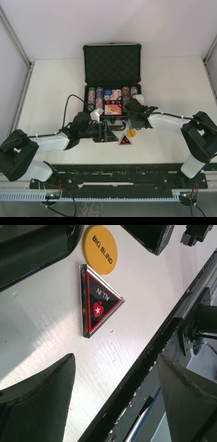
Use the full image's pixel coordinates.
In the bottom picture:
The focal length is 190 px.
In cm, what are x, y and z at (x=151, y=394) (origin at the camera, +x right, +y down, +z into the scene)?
(7.4, 10.4, 32.6)

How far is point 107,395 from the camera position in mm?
240

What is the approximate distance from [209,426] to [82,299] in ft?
0.508

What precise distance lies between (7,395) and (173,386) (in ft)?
0.265

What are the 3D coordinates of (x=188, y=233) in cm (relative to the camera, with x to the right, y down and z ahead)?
(6.2, -7.7, 14.7)

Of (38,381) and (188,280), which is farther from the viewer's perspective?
(188,280)

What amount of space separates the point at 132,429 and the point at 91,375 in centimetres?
14.0

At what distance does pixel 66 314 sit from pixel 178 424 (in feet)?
0.423

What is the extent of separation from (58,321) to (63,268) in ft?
0.154

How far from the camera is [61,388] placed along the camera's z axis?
0.369 feet

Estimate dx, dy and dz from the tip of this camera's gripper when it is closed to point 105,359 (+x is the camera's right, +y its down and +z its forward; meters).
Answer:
(-0.010, 0.012, 0.080)

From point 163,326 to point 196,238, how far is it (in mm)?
211

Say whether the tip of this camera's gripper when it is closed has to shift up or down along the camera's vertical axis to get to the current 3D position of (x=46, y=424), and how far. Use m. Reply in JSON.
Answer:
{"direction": "down", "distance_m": 0.023}

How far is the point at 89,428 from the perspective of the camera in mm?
244

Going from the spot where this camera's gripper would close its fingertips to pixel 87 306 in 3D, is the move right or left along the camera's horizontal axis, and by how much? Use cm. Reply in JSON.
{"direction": "left", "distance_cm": 2.6}

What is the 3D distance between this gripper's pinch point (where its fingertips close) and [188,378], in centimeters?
6.7

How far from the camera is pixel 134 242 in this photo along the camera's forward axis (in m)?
0.245

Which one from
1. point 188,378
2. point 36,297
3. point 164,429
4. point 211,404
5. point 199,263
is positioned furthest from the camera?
point 199,263

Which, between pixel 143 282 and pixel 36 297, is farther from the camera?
pixel 143 282

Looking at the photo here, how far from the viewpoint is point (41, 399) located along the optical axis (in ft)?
0.276

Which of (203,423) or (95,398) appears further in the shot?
(95,398)

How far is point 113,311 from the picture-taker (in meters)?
0.218

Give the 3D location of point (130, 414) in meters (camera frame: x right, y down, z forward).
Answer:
(0.032, 0.120, 0.283)

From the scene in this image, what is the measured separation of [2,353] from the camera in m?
0.143

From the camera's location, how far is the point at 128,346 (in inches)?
10.31

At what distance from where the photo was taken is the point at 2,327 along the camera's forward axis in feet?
0.464

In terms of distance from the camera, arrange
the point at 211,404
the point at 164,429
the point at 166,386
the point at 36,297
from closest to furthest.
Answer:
the point at 211,404, the point at 166,386, the point at 36,297, the point at 164,429
